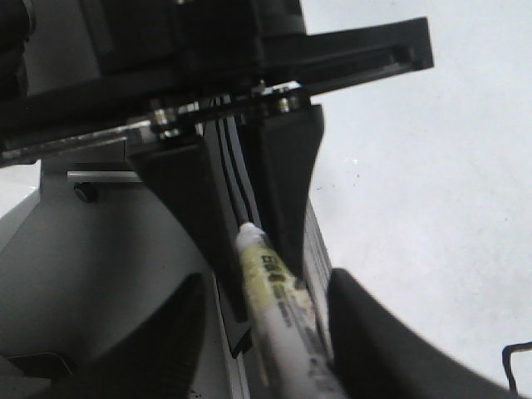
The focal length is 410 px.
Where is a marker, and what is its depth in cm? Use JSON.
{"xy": [285, 337], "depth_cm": 10.8}
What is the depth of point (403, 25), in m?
0.149
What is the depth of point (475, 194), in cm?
26.6
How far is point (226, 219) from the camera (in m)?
0.146
